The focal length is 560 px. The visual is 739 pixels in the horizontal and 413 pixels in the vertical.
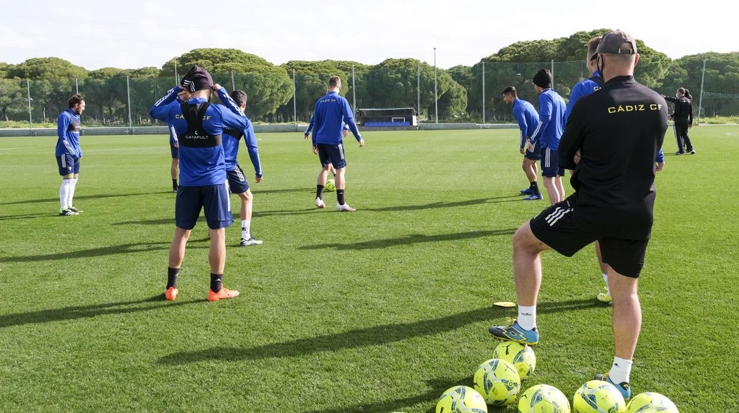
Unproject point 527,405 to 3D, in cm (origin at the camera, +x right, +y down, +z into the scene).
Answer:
(88, 110, 309)

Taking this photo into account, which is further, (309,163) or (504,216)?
(309,163)

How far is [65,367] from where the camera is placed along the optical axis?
388cm

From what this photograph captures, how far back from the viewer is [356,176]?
14.9 m

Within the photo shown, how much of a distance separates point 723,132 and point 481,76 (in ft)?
56.6

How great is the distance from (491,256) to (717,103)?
42979 mm

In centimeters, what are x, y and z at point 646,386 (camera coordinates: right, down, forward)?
(173, 112, 347)

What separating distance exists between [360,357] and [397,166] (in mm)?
13430

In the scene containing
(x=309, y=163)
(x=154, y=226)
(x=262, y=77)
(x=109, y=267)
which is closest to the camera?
(x=109, y=267)

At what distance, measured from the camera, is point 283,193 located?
486 inches

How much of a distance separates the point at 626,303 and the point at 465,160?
1542 cm

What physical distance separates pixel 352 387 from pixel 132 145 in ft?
96.3

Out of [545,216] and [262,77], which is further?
[262,77]

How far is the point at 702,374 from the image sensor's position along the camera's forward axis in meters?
3.60

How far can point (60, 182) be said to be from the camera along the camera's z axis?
14719 millimetres

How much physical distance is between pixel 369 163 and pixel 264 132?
89.7 ft

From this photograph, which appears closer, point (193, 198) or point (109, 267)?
point (193, 198)

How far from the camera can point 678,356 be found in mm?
3848

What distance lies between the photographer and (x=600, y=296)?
196 inches

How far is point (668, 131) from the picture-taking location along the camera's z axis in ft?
111

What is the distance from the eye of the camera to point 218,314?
4910 mm

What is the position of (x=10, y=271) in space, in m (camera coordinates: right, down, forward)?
(-4.13, 0.75, 6.40)

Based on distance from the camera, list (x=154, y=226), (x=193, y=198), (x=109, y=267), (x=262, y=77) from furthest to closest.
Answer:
(x=262, y=77) > (x=154, y=226) > (x=109, y=267) > (x=193, y=198)
